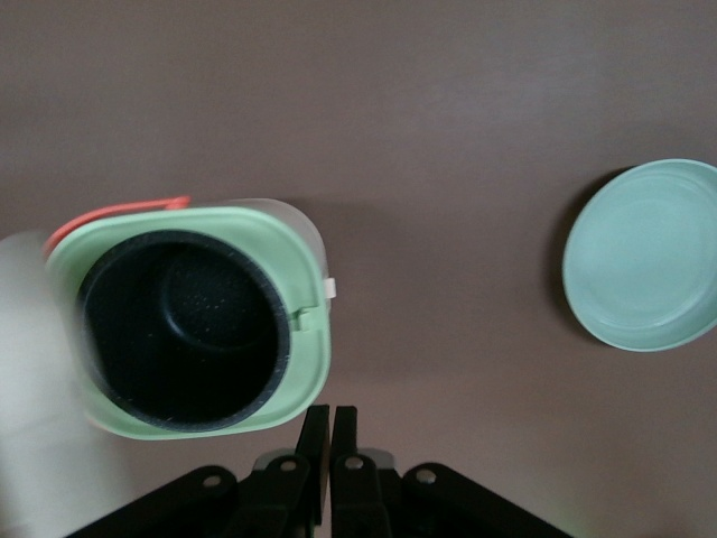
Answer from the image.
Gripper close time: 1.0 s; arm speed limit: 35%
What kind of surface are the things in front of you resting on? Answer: A plain brownish-grey surface
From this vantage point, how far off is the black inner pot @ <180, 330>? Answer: Maybe 37.0 centimetres.
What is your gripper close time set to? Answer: My gripper close time is set to 1.0 s.
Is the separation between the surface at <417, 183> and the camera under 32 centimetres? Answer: Nope.
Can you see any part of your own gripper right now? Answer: Yes
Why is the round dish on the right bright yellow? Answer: The round dish on the right isn't yellow; it's a pale blue-green.
